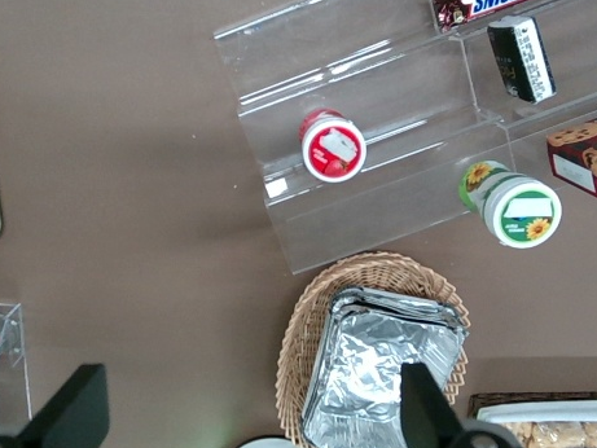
In this image, the depth of the spot at pixel (517,303) is roughly 68cm.
In this image, the depth of the spot at pixel (237,264) is roughly 64cm.
In this image, the depth of the spot at pixel (181,398) is roughly 70cm.
In this image, the depth of the spot at pixel (404,260) is roughly 63cm.
